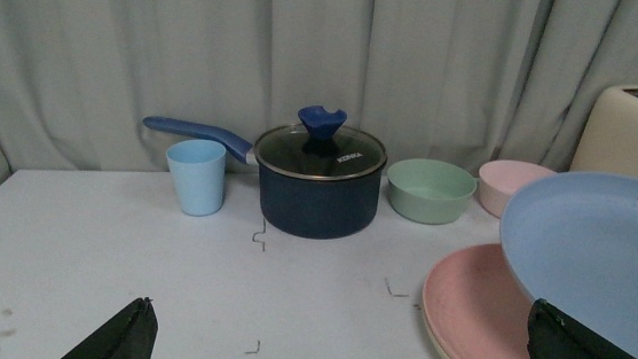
Operator: Along the approach direction, how far must the gripper still advance to reach the pink plate at (475, 305)? Reply in plain English.
Robot: The pink plate at (475, 305) lies ahead of the gripper tips, along the gripper axis, by 10.5 inches.
Operator: Before grasping the pink plate at (475, 305), what lateral and vertical alignment move is needed? Reply in plain English.
Robot: In the plane at right angles to the fingers, the tool must move to align with the pink plate at (475, 305) by 7.0 inches to the right and 9.6 inches down.
Operator: How far ahead along the tool axis is the blue plate at (577, 231) from the TCP? Reply in plain English.
Robot: Ignoring sideways offset, the blue plate at (577, 231) is ahead of the fingertips along the gripper's pointing direction by 10.6 inches.
